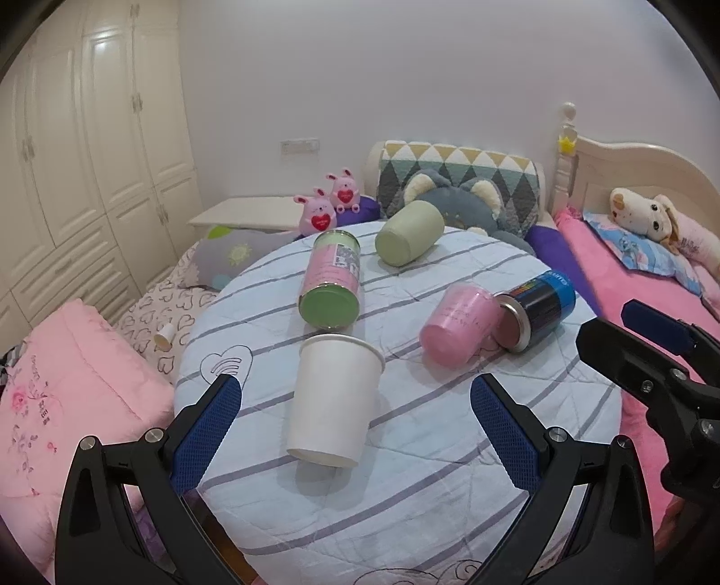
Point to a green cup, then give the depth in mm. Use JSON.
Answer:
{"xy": [407, 233], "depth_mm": 380}

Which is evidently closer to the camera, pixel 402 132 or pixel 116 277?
pixel 402 132

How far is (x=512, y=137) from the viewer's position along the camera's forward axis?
91.6 centimetres

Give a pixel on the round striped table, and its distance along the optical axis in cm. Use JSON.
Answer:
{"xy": [405, 486], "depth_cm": 16.9}

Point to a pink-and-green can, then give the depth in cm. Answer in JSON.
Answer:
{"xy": [332, 281], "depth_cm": 27.7}

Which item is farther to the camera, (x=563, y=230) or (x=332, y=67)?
(x=332, y=67)

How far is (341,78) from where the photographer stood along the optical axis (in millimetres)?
1028

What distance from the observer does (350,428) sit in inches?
6.61

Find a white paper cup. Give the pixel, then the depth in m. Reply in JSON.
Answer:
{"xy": [332, 401], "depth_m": 0.175}

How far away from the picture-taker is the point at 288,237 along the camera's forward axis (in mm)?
1113

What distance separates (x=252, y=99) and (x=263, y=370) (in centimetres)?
162.5

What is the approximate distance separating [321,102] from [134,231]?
1.366 m

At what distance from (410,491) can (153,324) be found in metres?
1.230

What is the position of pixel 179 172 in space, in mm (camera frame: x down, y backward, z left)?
(-882, -1546, 1243)

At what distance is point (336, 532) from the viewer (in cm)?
14.1

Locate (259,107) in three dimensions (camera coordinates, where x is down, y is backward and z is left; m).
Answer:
(-1.075, -1.253, 0.540)

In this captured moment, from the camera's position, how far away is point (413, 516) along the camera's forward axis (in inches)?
5.81

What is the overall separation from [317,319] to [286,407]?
102 millimetres

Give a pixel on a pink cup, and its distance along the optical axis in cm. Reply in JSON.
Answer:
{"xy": [457, 331], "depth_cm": 23.2}

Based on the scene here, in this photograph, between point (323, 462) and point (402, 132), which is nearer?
point (323, 462)

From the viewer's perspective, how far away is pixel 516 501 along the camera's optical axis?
0.139 metres

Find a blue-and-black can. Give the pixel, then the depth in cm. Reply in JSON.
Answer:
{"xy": [538, 311], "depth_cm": 23.4}

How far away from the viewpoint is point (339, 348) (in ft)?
0.653
